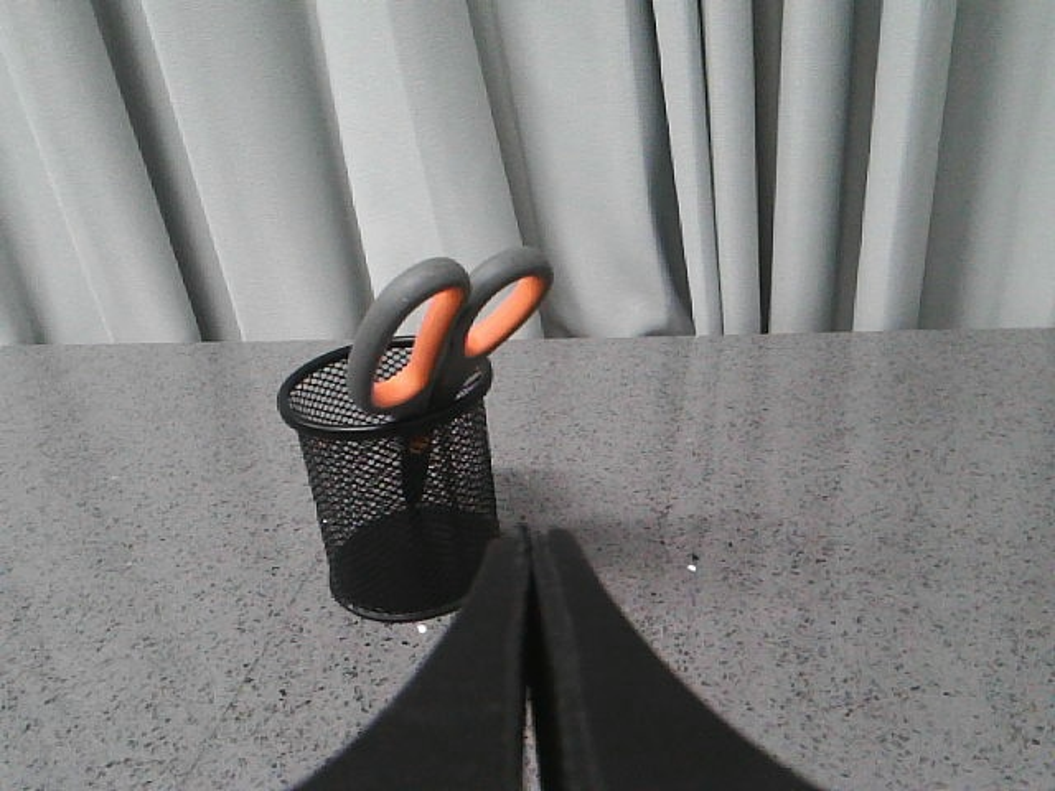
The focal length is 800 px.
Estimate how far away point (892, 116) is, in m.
0.518
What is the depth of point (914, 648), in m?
0.305
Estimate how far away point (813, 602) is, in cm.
33.1
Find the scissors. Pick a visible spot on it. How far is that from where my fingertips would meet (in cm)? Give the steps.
Where the fingertips would meet: pixel (538, 597), depth ≈ 11.7 cm
Scissors: pixel (452, 341), depth ≈ 27.8 cm
Forward = object depth − fingertip depth = 27.8 − 11.7 = 16.1 cm
Right of the fingertips ≈ -2.9 cm
Down from the fingertips ≈ -4.4 cm
Total distance = √(forward² + right² + down²) = √(16.1² + (-2.9)² + (-4.4)²) = 16.9 cm
